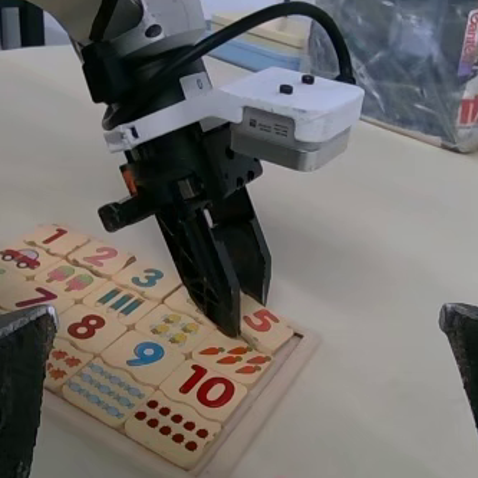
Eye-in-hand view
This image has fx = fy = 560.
The tile at pixel x=171, y=428 measures 3.6 centimeters across.
Along the camera's viewing axis, the tile at pixel x=171, y=428 is 24.5 centimeters out.
